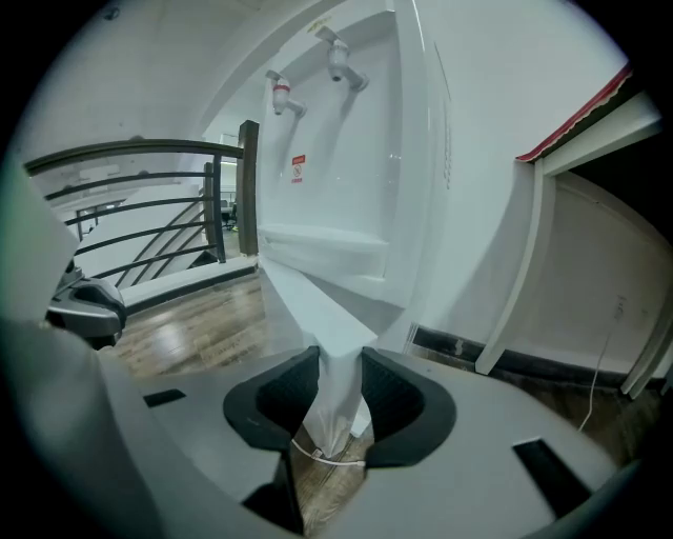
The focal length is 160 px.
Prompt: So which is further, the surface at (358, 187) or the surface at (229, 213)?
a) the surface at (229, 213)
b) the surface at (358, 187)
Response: a) the surface at (229, 213)

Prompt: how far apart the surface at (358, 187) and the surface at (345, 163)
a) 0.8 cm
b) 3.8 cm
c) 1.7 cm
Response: b) 3.8 cm

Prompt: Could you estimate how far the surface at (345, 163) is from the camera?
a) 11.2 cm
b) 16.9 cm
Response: b) 16.9 cm

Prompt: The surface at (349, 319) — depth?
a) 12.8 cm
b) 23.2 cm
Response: a) 12.8 cm

